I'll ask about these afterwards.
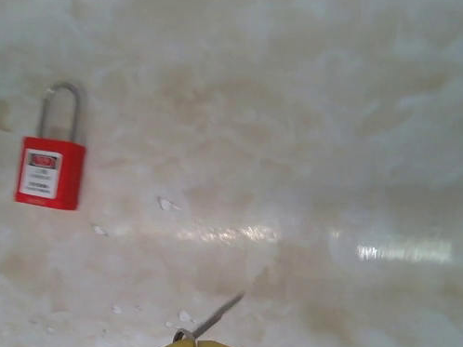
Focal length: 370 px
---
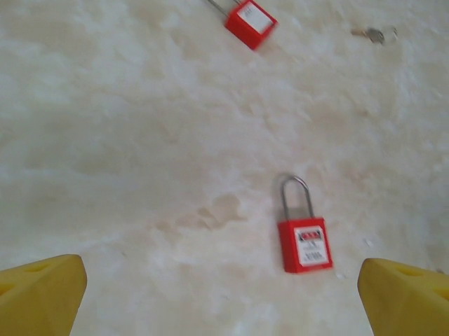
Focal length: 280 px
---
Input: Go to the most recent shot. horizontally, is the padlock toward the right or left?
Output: right
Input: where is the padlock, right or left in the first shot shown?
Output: left
